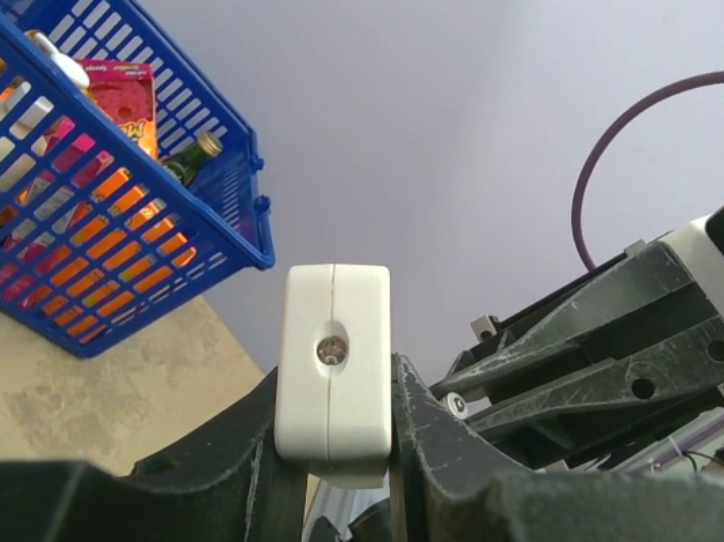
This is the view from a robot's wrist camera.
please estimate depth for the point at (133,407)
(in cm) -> 51.4
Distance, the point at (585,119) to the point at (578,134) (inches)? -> 0.9
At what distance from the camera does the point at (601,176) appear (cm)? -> 73.2
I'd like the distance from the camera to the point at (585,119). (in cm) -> 72.5
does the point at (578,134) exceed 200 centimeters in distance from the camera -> No.
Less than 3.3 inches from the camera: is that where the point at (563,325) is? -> No.
